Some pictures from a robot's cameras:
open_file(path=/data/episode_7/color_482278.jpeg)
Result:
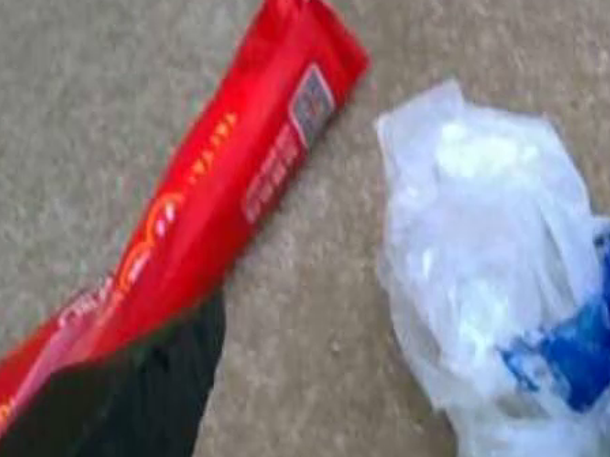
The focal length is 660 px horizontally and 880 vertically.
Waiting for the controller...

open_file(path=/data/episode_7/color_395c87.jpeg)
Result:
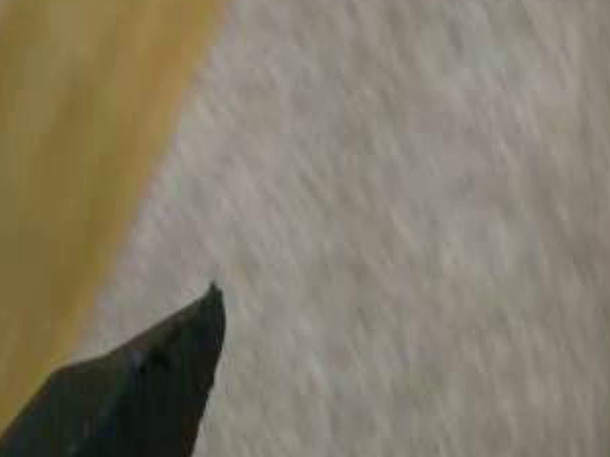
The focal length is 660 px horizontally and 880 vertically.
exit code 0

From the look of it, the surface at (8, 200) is 390 millimeters from the camera.
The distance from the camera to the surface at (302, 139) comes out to 329 millimeters.
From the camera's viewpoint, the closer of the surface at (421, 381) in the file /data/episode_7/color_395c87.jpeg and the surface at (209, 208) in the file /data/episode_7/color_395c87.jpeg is the surface at (421, 381) in the file /data/episode_7/color_395c87.jpeg.
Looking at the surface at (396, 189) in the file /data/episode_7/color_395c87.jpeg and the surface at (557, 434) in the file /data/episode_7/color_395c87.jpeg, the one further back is the surface at (396, 189) in the file /data/episode_7/color_395c87.jpeg.
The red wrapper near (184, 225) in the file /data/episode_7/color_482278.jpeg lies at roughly 254 millimeters from the camera.
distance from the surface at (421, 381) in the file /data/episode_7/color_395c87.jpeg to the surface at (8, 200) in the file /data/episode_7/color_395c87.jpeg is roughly 248 millimeters
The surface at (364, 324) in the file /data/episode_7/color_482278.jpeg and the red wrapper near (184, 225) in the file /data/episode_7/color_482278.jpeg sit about 70 millimeters from each other.
